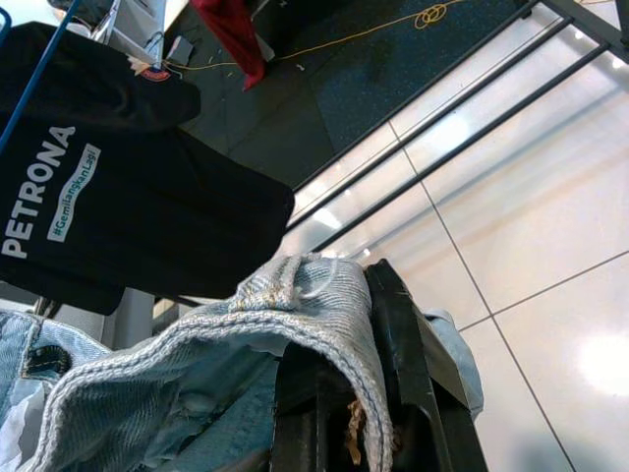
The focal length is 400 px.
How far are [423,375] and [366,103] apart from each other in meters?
1.166

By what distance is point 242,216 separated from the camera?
83.8cm

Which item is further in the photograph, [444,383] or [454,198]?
[454,198]

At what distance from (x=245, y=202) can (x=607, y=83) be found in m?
0.745

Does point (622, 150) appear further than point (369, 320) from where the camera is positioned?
Yes

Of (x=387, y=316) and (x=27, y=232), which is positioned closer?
(x=387, y=316)

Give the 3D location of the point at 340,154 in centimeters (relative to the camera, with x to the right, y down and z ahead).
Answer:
(7.2, -21.8, 114.2)

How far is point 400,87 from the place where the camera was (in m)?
1.083

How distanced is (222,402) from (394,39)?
1.257 m

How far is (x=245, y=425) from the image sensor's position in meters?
0.104

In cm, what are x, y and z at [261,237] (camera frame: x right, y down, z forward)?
(-12.0, 1.5, 88.8)

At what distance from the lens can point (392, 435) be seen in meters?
0.059

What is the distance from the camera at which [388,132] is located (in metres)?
1.065

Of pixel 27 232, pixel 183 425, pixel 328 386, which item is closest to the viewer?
pixel 328 386

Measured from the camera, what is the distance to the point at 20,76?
20.14 inches

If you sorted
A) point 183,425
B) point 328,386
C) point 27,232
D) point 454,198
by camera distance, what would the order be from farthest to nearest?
point 454,198, point 27,232, point 183,425, point 328,386

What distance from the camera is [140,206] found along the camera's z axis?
0.694 metres

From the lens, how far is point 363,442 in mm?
60

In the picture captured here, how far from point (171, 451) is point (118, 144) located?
0.643 meters

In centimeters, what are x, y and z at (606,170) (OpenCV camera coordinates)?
(51.7, -10.6, 70.0)

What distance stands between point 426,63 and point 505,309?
0.679 metres

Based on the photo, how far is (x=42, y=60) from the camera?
49.3 cm

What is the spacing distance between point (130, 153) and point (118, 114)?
0.066 m
